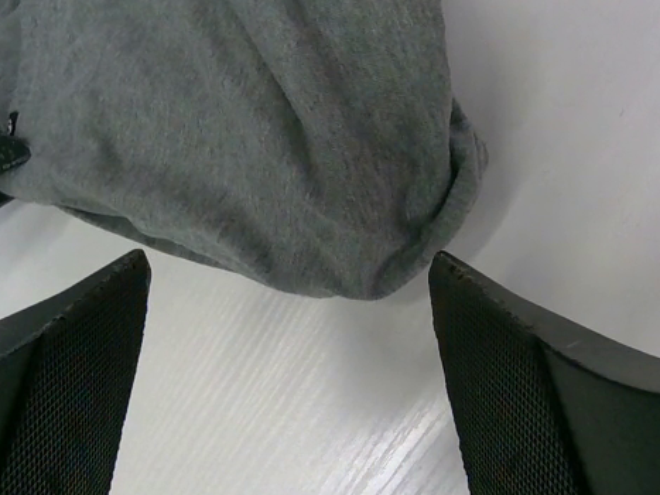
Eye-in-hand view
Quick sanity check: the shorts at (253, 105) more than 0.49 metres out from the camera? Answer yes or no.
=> no
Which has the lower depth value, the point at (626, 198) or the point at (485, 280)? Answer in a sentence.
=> Of the two, the point at (626, 198) and the point at (485, 280), the one nearest the camera is the point at (485, 280).
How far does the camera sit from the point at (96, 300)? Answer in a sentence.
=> The point at (96, 300) is at a depth of 0.118 metres.
